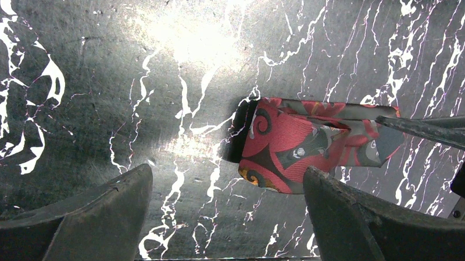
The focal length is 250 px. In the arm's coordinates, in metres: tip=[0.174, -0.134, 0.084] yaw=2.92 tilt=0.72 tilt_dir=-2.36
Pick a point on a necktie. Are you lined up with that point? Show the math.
Necktie: pixel (326, 136)
Spot straight below the gripper: (191, 140)
Gap right in the image ~ 0.087 m
Gap up in the image ~ 0.009 m
Image right, in the arm's axes = (cos(yaw), sin(yaw)) = (cos(2.92), sin(2.92)) = (-0.976, 0.220)
Image up, in the arm's axes = (-sin(yaw), cos(yaw)) = (-0.220, -0.976)
Move = gap right * image right + gap up * image up = 0.087 * (-0.976, 0.220) + 0.009 * (-0.220, -0.976) = (-0.087, 0.010) m
Target = tip + move = (0.174, -0.134) + (-0.087, 0.010) = (0.087, -0.124) m
Distance to move = sqrt((-0.087)**2 + 0.010**2) = 0.088 m
Lined up (within 0.02 m)? 0.088 >= 0.02, so no
